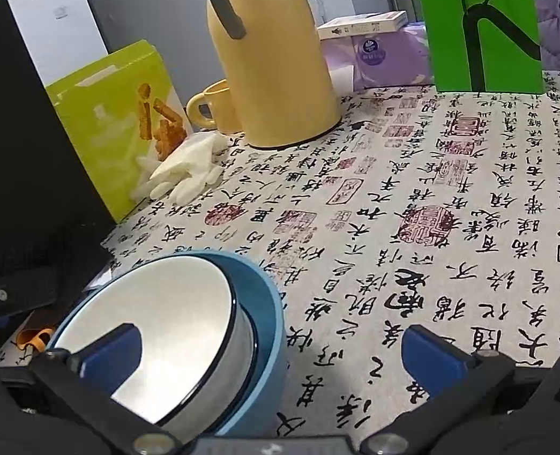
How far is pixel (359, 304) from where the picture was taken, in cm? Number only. 27.2
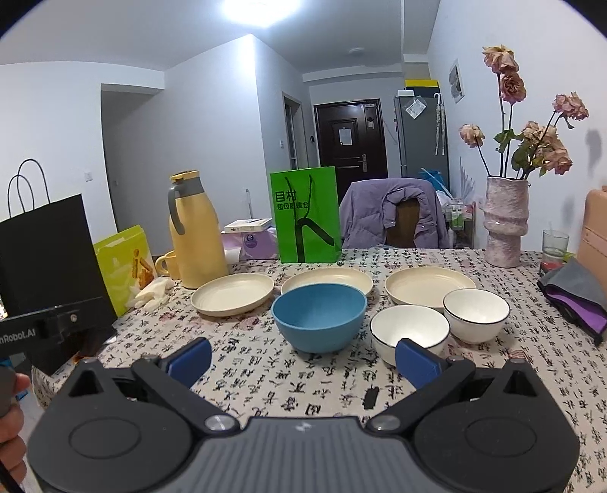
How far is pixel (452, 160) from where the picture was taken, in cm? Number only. 256.5
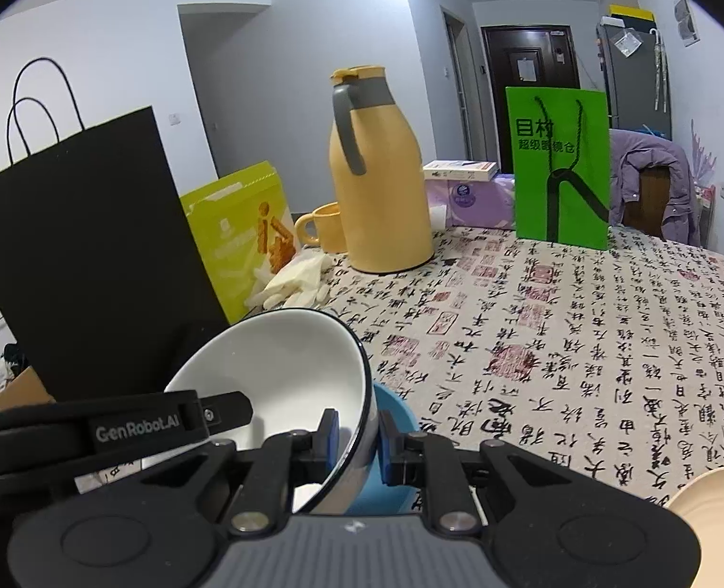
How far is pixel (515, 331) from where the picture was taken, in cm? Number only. 37.1
